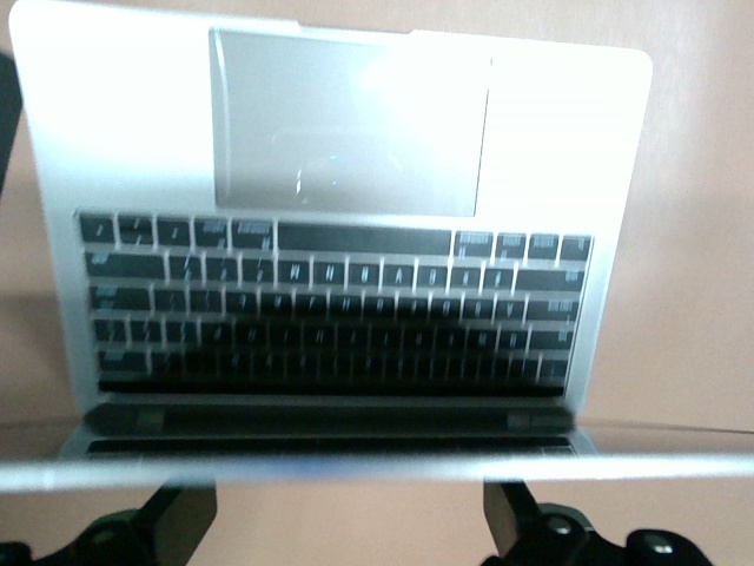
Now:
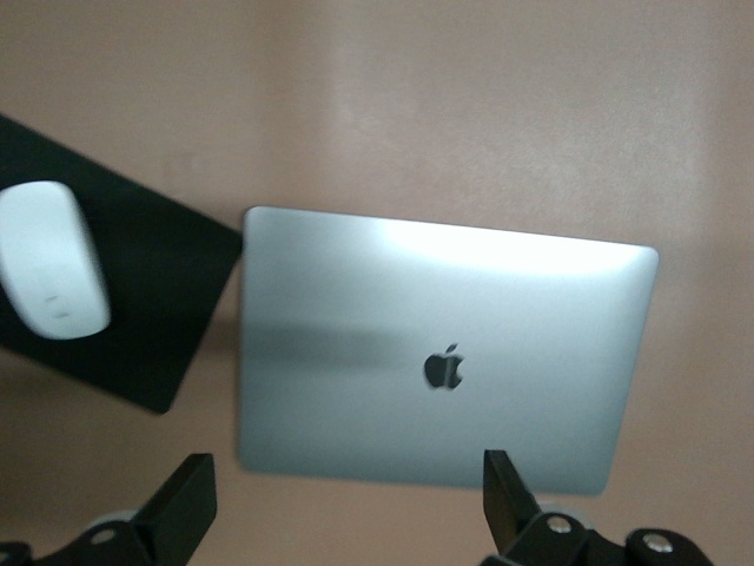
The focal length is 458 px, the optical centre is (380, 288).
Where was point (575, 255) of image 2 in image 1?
[531, 74]
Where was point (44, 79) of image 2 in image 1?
out of view
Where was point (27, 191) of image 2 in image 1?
out of view
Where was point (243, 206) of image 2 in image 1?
[3, 9]
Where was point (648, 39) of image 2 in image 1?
out of view
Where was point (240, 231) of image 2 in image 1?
[10, 54]
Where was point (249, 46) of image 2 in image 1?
out of view
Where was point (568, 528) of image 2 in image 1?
on the gripper
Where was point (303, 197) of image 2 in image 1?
out of view
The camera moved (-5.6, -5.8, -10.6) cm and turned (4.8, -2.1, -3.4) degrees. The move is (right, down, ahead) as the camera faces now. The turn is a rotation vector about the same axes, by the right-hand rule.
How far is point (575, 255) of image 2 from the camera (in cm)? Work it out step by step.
Same point in image 1: (531, 74)
Lens distortion: small
Corrected for the turn = (531, 74) rotated by (-4.8, 2.1, 3.4) degrees = (555, 126)
Parallax in y = 126 − 255 = -129 px
Pixels from centre = 126 − 288 = -162 px
Depth = (focal length × move down − pixels from centre × move ahead) / parallax = (458 × (-5.8) − (-162) × (-10.6)) / (-129) = (-2656.4 − 1717.2) / (-129) = -4373.6 / (-129) = 33.9 cm
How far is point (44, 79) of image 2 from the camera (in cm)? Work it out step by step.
Same point in image 1: out of view, so can't triangulate
Depth ≈ 30.4 cm
